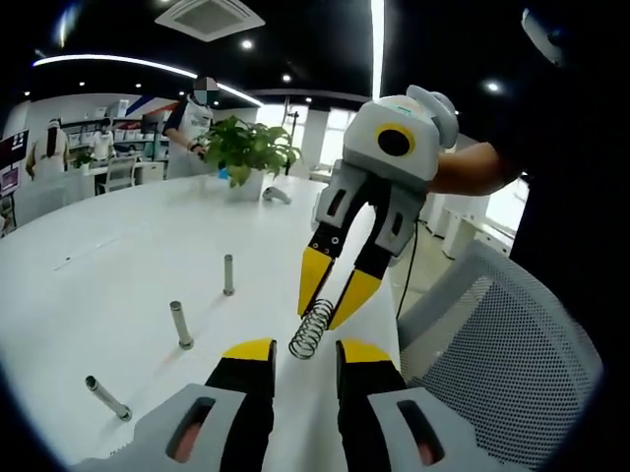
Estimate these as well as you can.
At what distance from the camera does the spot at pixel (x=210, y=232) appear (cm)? Approximately 43.8 centimeters.
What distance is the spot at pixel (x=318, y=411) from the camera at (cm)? Approximately 13.7 centimeters.
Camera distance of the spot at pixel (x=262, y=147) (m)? Approximately 0.676 meters.
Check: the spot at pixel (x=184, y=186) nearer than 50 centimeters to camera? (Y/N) N.
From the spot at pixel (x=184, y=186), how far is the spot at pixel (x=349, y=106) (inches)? Approximately 197.4 inches.
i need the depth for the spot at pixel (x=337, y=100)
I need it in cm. Approximately 429.9 centimeters.
